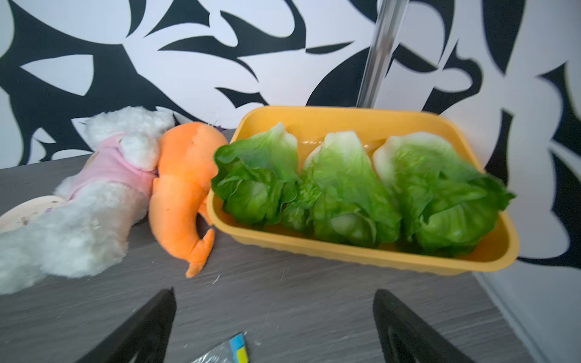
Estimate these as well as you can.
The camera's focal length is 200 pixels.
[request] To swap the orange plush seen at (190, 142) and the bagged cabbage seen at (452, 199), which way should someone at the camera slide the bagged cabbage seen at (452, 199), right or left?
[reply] Left.
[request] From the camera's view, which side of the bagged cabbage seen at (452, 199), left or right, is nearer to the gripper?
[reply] Left.
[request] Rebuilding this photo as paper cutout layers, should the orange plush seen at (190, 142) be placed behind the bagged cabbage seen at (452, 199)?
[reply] Yes.
